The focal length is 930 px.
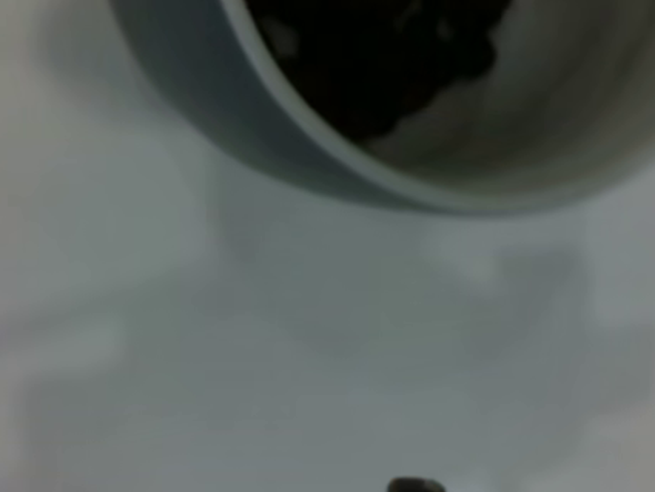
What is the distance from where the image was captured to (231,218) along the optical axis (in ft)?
0.727

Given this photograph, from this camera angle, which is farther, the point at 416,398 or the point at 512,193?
the point at 416,398

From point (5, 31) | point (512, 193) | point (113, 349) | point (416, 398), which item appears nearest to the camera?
point (512, 193)

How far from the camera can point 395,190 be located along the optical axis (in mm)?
145

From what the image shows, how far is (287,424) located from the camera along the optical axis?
0.237 meters

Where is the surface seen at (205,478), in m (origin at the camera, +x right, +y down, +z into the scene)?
(-0.031, 0.059, 0.234)

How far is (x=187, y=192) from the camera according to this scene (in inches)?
8.56

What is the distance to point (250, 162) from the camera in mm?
220

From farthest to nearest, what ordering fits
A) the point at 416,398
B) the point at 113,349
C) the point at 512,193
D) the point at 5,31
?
the point at 416,398, the point at 113,349, the point at 5,31, the point at 512,193

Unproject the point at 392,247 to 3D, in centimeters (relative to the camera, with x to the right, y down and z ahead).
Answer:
(1.6, 0.0, 23.4)

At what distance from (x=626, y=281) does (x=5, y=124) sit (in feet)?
0.532

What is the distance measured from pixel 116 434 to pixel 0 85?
86 mm

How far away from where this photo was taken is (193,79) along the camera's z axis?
212mm

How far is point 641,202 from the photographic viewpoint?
25.0cm

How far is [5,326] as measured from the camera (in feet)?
0.697

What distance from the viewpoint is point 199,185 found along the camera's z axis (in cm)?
21.8

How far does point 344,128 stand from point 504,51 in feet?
0.137

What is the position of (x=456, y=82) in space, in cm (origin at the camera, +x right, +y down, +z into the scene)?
(3.1, -3.9, 22.7)

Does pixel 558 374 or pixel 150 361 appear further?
pixel 558 374

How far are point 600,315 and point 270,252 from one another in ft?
0.306

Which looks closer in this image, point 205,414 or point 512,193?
point 512,193

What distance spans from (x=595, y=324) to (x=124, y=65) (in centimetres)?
14.0

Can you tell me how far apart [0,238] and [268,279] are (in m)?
0.063
